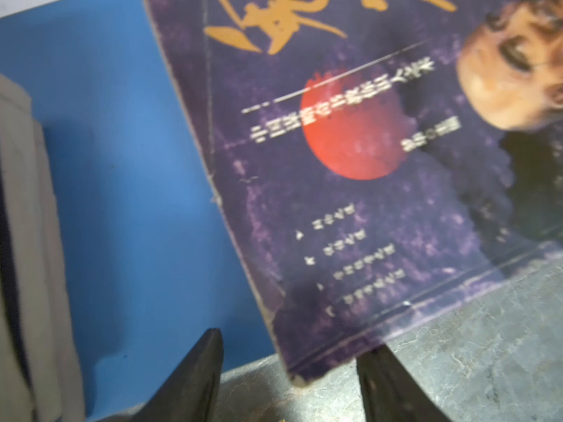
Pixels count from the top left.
Distance of point (297, 258) from the lens in centimeters? Just the number. -> 7.2
From the camera, how far is point (204, 269) in centimeters? Just the number. -> 10.9
How much distance lies between point (102, 198) and point (161, 153), point to point in centimeters? Just the number. -> 3.4
